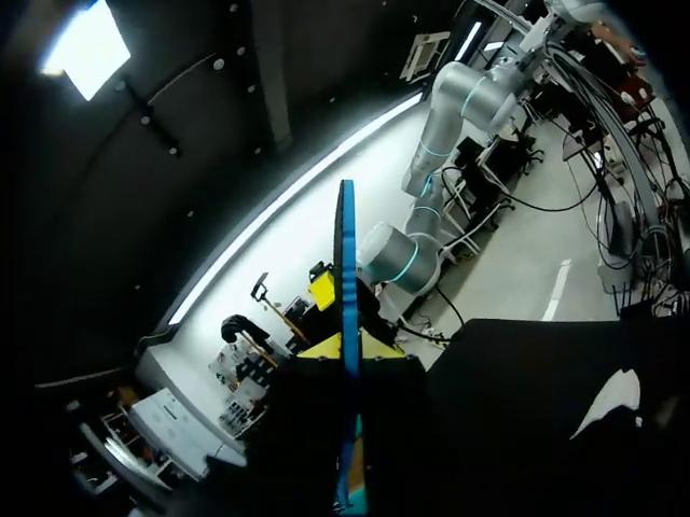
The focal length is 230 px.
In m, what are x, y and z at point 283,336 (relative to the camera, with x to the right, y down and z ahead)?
(-0.925, 1.150, 2.902)

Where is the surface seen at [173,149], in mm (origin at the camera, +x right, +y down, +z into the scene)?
(-1939, -1145, 1724)

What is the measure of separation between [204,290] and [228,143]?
2.19 metres

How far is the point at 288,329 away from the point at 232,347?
39.17 inches

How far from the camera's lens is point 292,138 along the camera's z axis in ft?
10.35

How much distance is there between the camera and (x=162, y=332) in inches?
100.85

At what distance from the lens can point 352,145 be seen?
334.4cm

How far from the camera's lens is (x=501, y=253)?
215.8 centimetres

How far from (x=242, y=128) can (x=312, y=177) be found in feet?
4.12

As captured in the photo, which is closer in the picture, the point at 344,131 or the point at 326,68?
the point at 326,68

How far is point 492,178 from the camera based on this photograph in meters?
3.17

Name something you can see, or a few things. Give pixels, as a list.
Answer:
- insole (345, 280)

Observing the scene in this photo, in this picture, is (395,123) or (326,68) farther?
(395,123)

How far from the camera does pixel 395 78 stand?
3471 millimetres

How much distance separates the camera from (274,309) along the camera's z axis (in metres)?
2.30

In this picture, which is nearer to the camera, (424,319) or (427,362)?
(427,362)

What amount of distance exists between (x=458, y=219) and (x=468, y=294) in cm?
155.2

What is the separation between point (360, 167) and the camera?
11.396 ft
